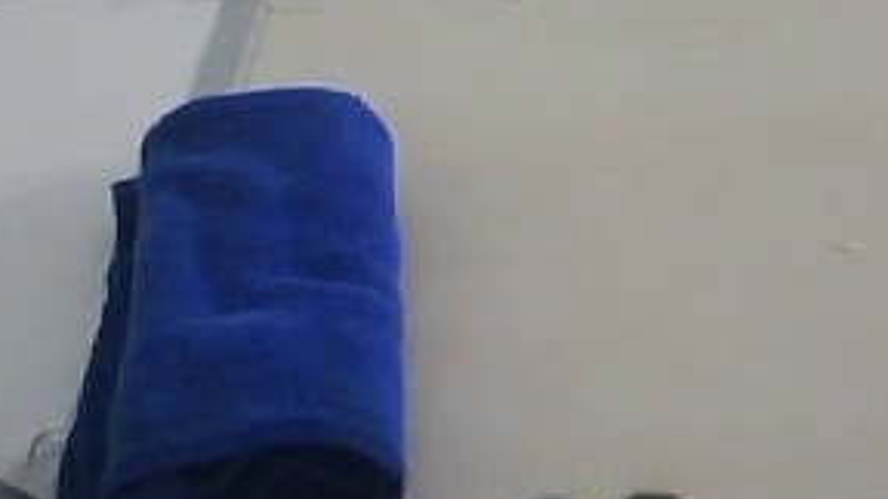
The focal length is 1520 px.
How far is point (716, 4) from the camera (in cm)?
53.7
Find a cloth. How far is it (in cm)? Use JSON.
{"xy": [238, 426], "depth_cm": 32.7}
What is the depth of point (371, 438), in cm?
33.3
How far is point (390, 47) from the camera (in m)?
0.53
